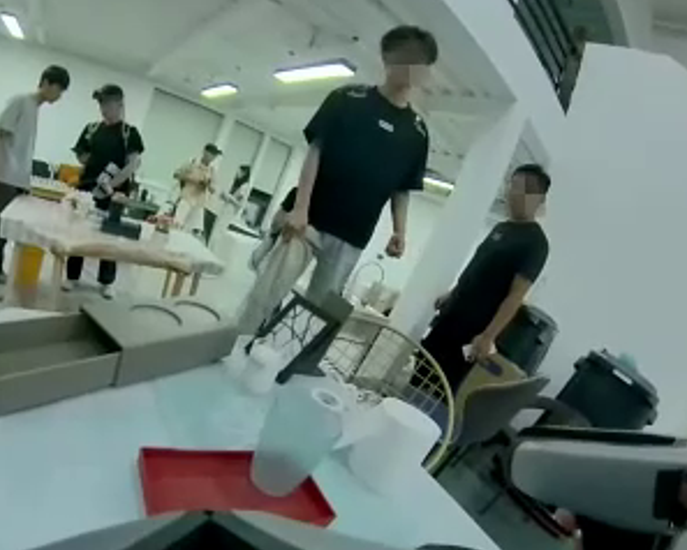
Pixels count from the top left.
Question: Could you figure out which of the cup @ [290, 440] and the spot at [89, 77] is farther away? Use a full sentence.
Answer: Ranking the cup @ [290, 440] and the spot at [89, 77] by depth, the farther comes out as the spot at [89, 77].

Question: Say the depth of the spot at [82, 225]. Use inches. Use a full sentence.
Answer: From the lens, the spot at [82, 225] is about 56.9 inches away.

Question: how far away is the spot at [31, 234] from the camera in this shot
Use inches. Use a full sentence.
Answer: The spot at [31, 234] lies at roughly 47.5 inches from the camera.

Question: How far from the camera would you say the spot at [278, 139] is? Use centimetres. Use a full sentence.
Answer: Measured from the camera, the spot at [278, 139] is 561.6 centimetres away.

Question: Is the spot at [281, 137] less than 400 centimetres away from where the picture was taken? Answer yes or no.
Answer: No

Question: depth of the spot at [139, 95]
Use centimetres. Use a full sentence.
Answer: Looking through the camera, the spot at [139, 95] is about 448.8 centimetres away.

